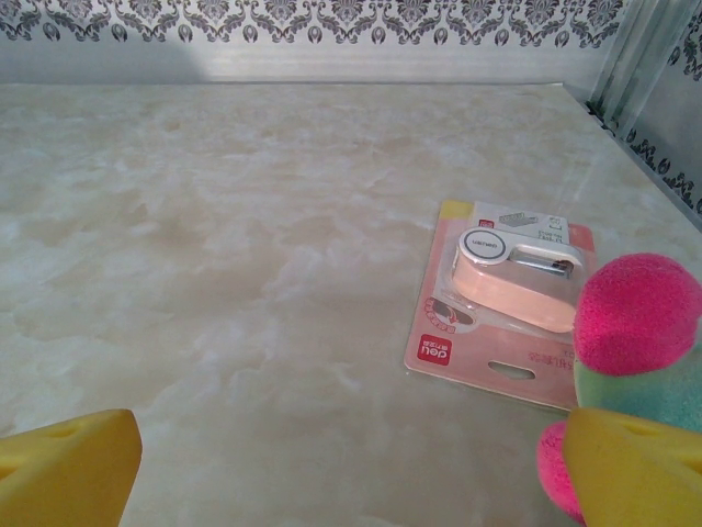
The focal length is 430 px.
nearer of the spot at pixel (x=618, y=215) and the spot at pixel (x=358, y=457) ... the spot at pixel (x=358, y=457)
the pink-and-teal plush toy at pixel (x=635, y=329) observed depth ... 14.4 centimeters
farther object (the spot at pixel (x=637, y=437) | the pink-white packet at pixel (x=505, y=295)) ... the pink-white packet at pixel (x=505, y=295)
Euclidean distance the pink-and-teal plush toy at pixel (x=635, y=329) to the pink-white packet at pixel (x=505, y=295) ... 7.2 centimeters
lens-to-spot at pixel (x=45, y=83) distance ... 40.5 centimeters
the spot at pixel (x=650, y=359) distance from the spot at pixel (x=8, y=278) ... 30.4 centimeters
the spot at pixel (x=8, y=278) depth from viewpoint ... 23.5 centimeters
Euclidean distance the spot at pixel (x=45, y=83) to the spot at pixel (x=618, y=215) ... 50.5 centimeters
